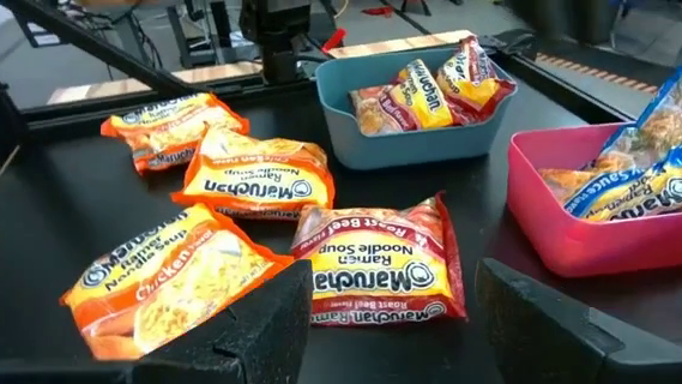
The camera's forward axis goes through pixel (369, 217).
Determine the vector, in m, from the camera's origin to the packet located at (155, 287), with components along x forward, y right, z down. (0.269, -0.147, 0.050)
